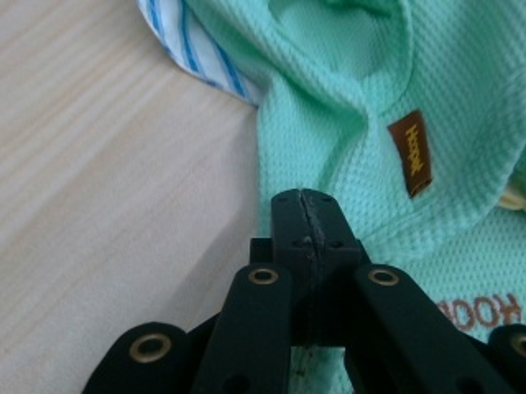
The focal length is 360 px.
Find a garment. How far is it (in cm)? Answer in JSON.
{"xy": [464, 74], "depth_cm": 13.0}
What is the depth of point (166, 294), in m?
0.110
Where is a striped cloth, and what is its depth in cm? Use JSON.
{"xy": [196, 45], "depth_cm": 14.5}
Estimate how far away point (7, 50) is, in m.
0.140
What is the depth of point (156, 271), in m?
0.112
